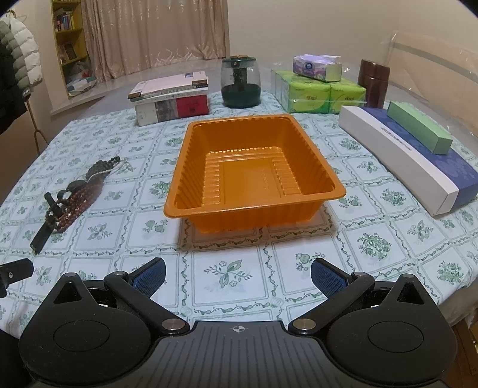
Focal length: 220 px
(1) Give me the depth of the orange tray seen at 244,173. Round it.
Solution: 38cm
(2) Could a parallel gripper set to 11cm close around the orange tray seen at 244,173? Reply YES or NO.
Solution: NO
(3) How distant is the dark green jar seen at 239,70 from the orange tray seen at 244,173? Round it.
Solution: 38cm
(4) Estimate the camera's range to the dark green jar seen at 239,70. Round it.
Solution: 56cm
